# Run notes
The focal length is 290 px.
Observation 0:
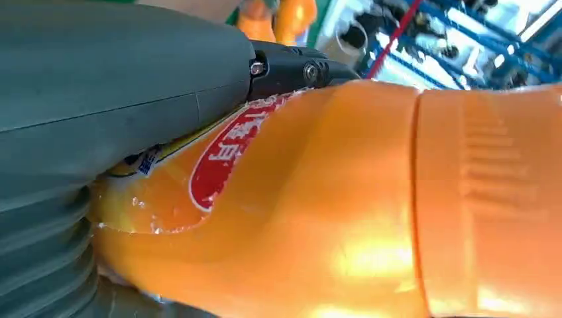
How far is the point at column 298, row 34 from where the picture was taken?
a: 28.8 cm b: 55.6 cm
b
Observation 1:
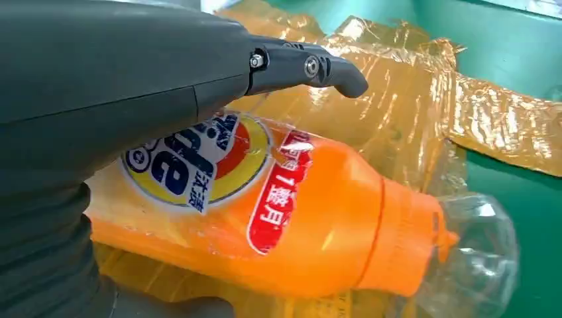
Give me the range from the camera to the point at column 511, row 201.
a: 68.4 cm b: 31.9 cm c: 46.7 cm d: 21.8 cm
d
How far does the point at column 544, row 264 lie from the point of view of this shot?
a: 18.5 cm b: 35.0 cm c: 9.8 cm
a
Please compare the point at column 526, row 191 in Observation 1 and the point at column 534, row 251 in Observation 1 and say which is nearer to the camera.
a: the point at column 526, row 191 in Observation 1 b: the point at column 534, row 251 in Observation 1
b
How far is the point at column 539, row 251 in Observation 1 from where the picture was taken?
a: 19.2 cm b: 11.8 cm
a
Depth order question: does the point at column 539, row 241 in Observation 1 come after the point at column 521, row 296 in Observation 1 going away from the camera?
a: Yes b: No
a
